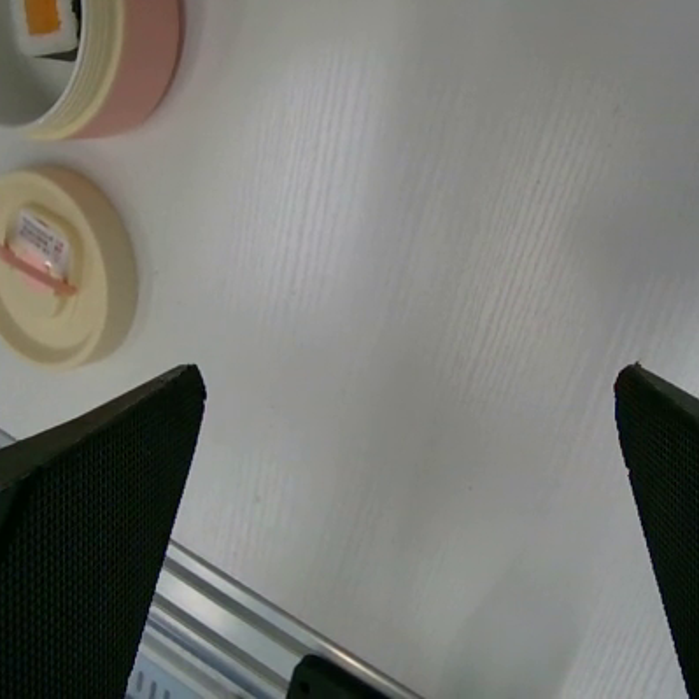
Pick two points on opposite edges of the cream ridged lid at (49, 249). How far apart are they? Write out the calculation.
Actual size ≈ 11.0 cm
Edges: (33, 169), (73, 366)
Size in pixels = sqrt((73 - 33)^2 + (366 - 169)^2) = 201 px
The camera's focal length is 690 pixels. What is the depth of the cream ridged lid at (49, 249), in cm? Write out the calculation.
Distance from the camera = focal length * actual size / size in pixels = 690 * 11.0 / 201 = 37.8 cm
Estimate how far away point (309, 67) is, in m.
0.307
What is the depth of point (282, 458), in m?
0.357
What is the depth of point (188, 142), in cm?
34.3
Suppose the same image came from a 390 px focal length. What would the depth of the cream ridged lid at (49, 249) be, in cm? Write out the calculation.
Distance from the camera = focal length * actual size / size in pixels = 390 * 11.0 / 201 = 21.3 cm
